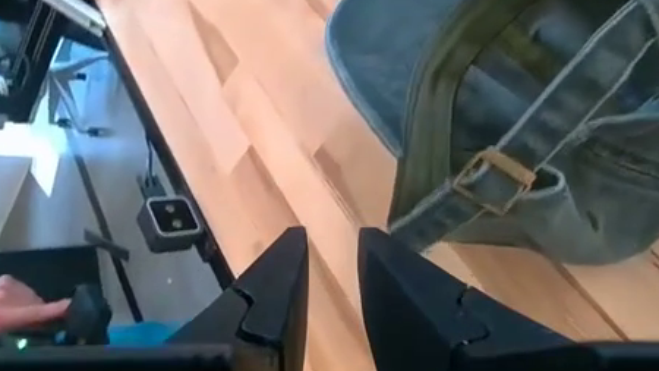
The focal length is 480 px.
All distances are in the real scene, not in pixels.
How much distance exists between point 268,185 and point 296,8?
151 millimetres

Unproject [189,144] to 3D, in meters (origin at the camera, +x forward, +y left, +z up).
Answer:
(0.477, 0.145, 0.042)

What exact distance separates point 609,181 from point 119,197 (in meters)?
2.418

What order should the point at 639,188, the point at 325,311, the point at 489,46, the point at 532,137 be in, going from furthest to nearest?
the point at 325,311
the point at 489,46
the point at 639,188
the point at 532,137

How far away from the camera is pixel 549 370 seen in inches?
1.73

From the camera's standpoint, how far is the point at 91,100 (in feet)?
8.324

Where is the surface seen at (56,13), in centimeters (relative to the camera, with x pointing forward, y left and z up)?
(67.2, 41.3, 25.9)

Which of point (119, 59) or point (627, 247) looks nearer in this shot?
point (627, 247)

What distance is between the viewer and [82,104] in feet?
8.599

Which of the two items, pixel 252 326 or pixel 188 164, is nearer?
pixel 252 326

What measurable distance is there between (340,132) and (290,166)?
2.22 inches

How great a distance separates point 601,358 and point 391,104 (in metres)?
0.261

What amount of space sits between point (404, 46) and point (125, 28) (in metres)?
0.412

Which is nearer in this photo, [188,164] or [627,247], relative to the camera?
[627,247]

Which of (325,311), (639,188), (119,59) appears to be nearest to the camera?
(639,188)

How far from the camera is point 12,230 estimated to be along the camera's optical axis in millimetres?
3270

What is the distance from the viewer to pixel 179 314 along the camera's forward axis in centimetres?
198.5

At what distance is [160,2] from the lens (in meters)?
0.516

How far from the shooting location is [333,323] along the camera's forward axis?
1.192 feet

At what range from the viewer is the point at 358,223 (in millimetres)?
350

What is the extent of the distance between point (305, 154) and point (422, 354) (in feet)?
1.032

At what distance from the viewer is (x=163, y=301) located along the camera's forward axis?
206.4 cm

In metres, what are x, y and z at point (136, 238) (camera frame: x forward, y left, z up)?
(2.198, 0.919, -0.250)
